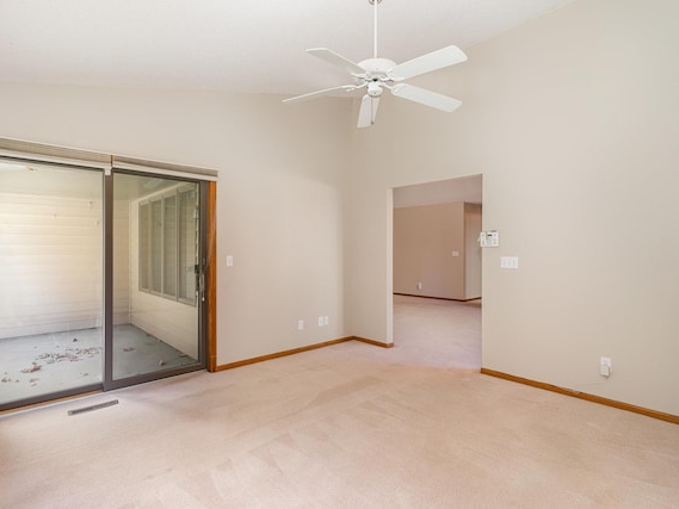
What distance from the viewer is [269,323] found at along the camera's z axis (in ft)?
14.5

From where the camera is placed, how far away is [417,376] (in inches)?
152

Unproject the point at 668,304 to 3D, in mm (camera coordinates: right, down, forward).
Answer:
(2530, 386, 2921)

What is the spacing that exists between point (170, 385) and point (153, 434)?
0.98 metres

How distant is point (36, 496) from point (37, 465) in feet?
1.17

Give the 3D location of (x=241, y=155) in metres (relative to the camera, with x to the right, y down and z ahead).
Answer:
(-1.11, -1.12, 4.13)

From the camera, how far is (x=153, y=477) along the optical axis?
210cm

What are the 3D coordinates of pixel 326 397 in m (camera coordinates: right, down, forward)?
(-0.12, 1.27, 3.28)

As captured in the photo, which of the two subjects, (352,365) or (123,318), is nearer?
(123,318)

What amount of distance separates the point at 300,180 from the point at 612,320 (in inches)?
139

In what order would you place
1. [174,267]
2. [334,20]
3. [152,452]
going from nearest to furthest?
[152,452] < [334,20] < [174,267]

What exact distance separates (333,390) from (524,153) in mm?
2911

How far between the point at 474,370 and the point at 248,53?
385 centimetres

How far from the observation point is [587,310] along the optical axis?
3.30 m

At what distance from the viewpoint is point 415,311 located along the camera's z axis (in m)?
7.93

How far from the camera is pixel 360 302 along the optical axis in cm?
527

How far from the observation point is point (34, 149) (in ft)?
9.17

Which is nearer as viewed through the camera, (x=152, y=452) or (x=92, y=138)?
(x=152, y=452)

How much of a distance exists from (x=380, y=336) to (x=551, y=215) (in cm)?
259

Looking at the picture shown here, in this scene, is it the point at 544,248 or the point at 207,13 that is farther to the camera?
the point at 544,248

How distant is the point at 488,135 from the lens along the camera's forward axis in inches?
151

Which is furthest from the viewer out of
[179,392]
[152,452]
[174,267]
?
[174,267]

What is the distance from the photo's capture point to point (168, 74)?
3170 millimetres
